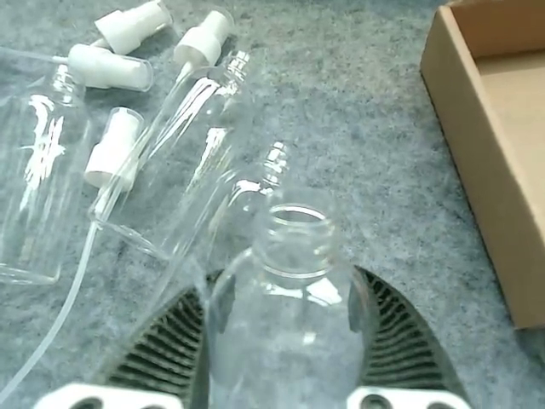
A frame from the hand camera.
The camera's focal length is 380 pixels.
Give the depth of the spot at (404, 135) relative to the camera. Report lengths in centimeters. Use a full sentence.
The camera sees the spot at (404, 135) at a depth of 21.0 cm.
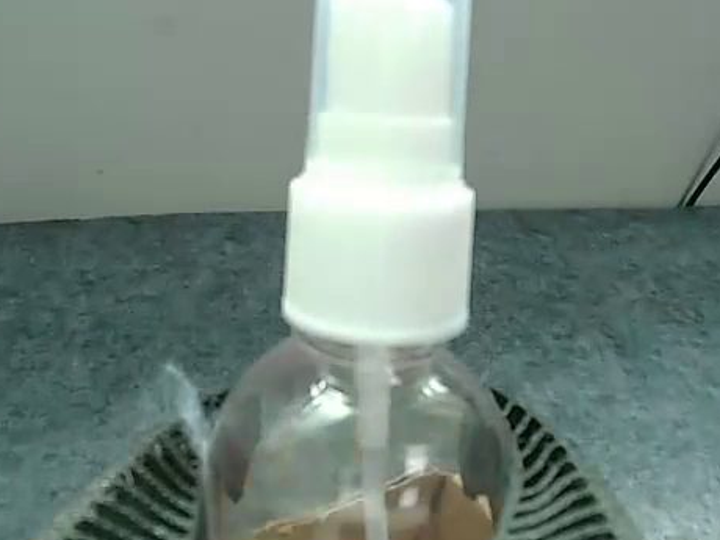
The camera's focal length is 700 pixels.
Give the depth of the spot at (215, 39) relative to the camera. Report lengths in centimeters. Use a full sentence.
The camera sees the spot at (215, 39) at a depth of 27.2 cm.
